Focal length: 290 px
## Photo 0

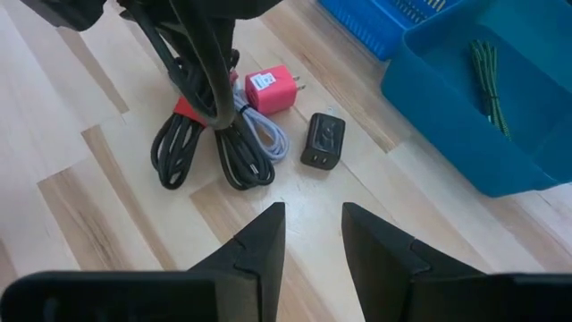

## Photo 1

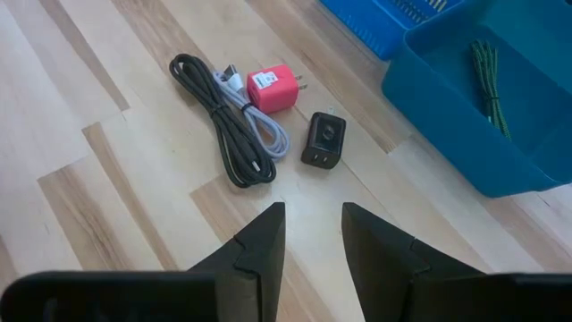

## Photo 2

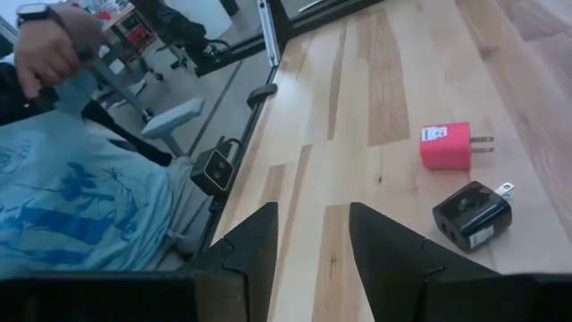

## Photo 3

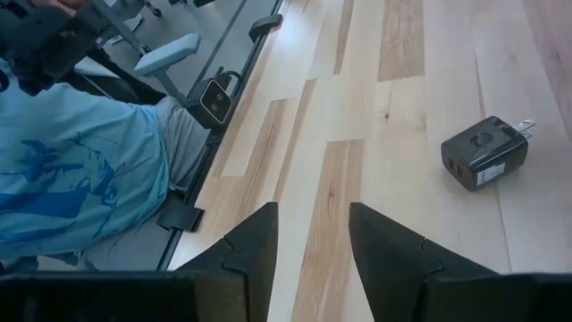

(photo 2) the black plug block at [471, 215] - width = 4 centimeters.
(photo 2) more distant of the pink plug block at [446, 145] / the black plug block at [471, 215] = The pink plug block.
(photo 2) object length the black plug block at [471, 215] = 6 centimeters.
